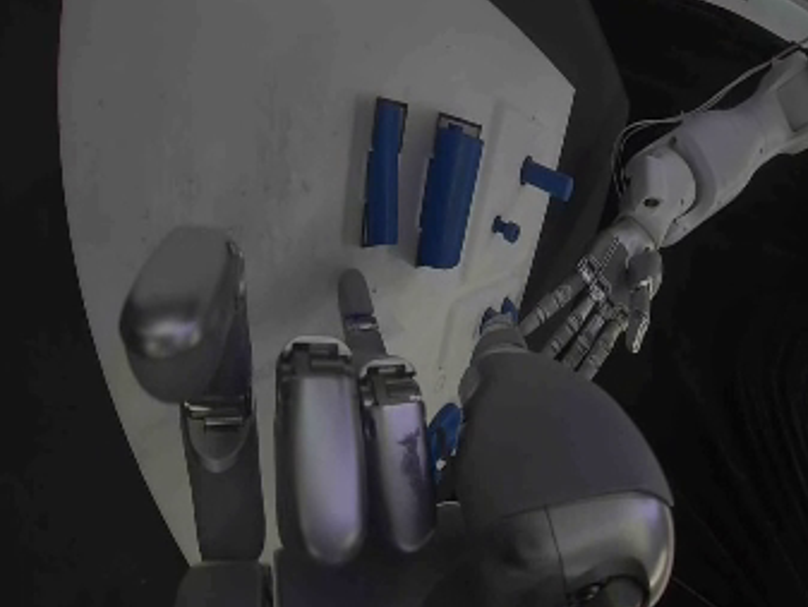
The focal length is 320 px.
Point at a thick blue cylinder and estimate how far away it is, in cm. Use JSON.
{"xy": [451, 176], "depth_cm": 17.0}
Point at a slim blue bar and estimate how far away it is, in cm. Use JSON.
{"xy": [380, 224], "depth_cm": 16.0}
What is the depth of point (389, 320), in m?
0.215
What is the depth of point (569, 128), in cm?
34.9
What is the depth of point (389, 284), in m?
0.206
